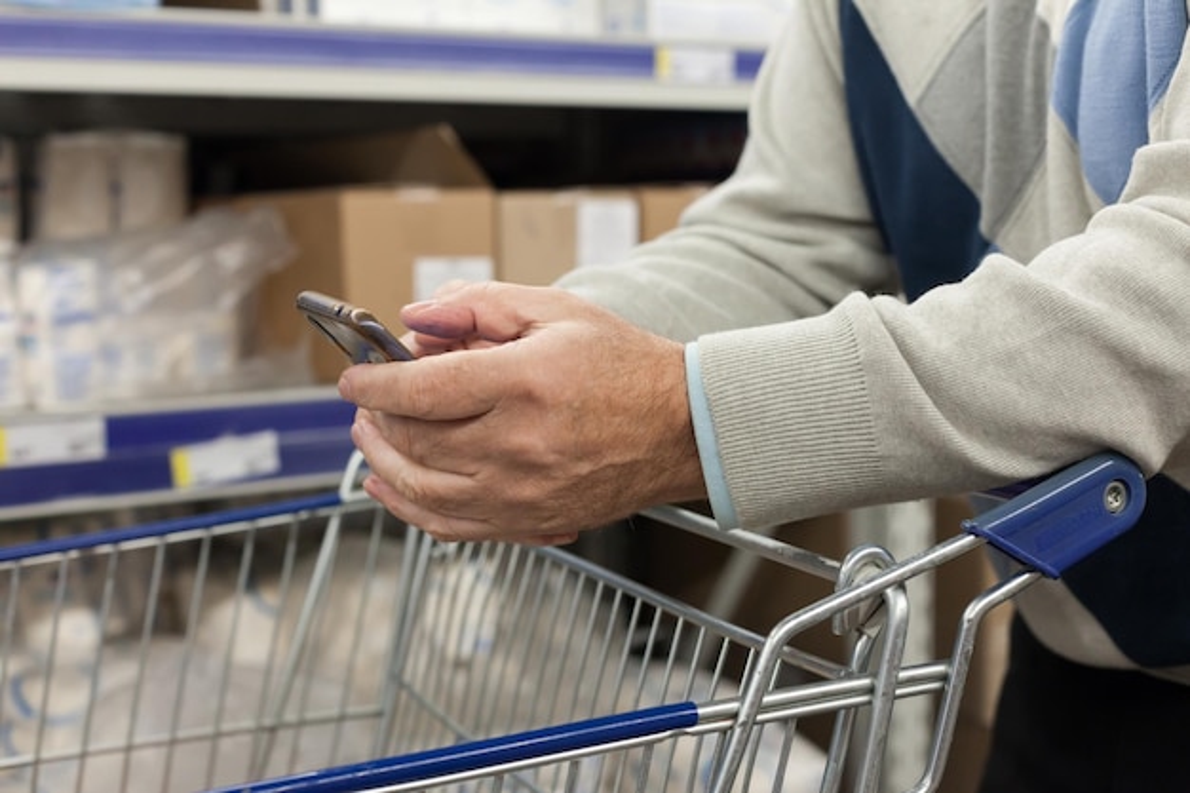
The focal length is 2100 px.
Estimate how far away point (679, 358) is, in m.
1.056
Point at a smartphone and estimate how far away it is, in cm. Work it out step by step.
Pixel: (352, 329)
Edge pixels: (299, 297), (411, 360)
Size in the image = √((411 − 299)² + (360 − 297)²) = 129 px
True size ≈ 6.6 cm
Depth = focal length × true size ÷ size in the image = 2100 × 6.6 ÷ 129 = 107.4 cm
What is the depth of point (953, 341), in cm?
103.2
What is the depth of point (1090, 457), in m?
1.042
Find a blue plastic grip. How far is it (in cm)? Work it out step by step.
Pixel: (1065, 514)
Edge pixels: (989, 542), (1143, 482)
Size in the image = √((1143 − 989)² + (542 − 482)²) = 165 px
True size ≈ 8.1 cm
Depth = focal length × true size ÷ size in the image = 2100 × 8.1 ÷ 165 = 103.1 cm
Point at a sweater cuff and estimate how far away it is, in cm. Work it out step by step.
Pixel: (708, 442)
Edge pixels: (687, 345), (727, 527)
Size in the image = √((727 − 687)² + (527 − 345)²) = 186 px
True size ≈ 9.3 cm
Depth = focal length × true size ÷ size in the image = 2100 × 9.3 ÷ 186 = 105.0 cm
